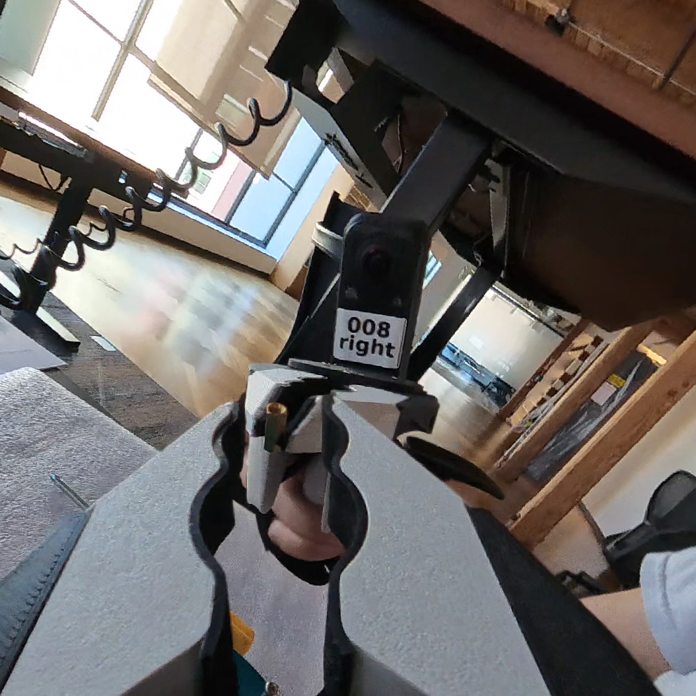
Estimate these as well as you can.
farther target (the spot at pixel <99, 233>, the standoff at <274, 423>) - the spot at pixel <99, 233>
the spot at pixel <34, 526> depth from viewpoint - 0.2 m
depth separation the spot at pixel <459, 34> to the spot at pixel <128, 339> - 1.9 m
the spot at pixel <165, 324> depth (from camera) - 3.2 m
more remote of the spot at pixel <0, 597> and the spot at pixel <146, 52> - the spot at pixel <146, 52>
